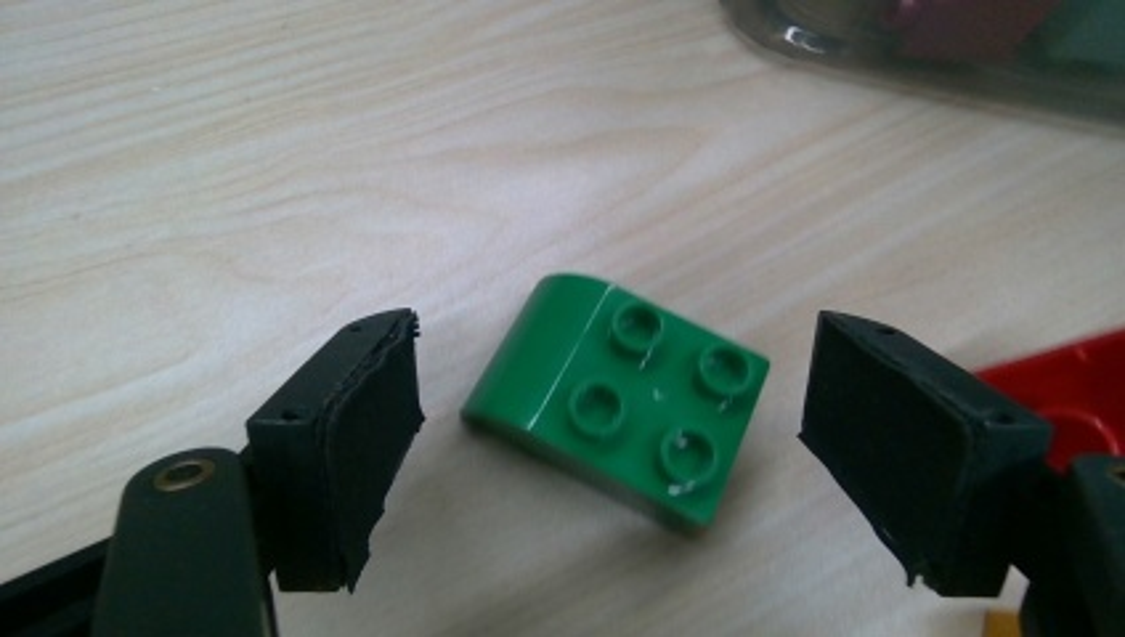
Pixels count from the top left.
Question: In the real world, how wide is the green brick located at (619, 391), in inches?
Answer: That'd be about 1.3 inches.

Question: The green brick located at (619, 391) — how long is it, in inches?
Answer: It measures roughly 1.9 inches.

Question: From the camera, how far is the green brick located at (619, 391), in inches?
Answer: 4.0 inches from the camera.

